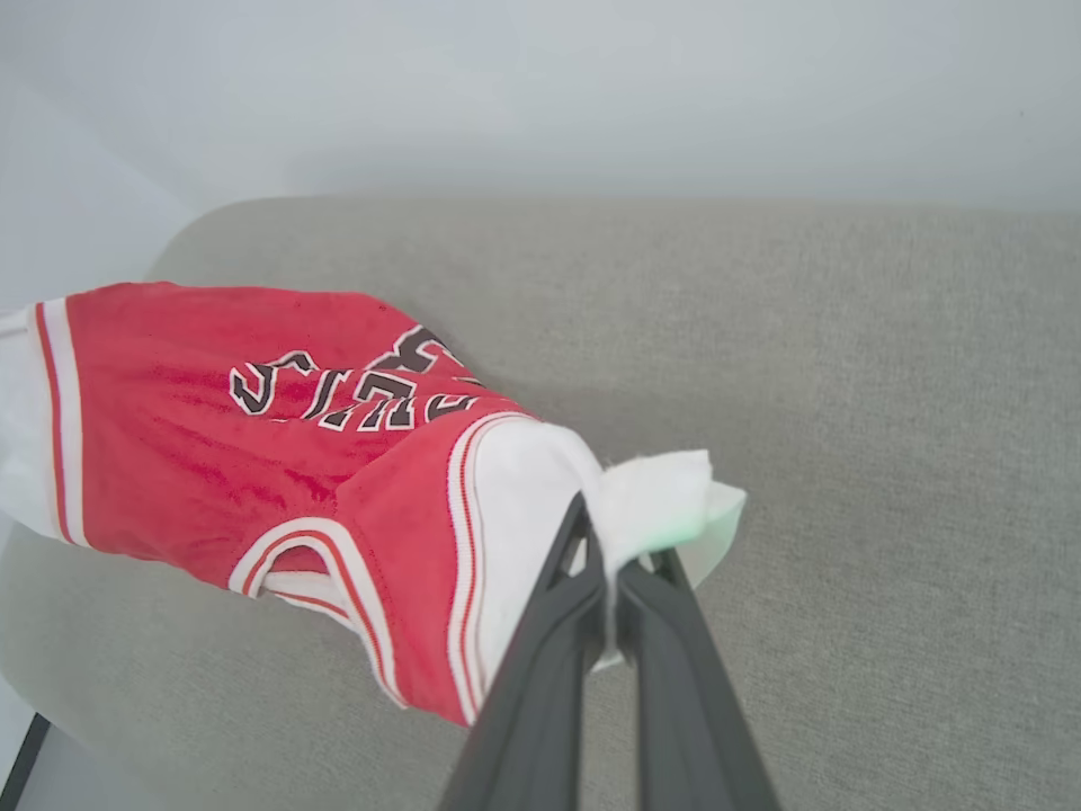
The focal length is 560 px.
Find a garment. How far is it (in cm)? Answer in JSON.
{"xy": [251, 435], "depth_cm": 27.6}
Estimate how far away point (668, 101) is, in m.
0.483
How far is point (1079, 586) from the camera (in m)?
0.246
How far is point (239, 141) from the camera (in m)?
0.702
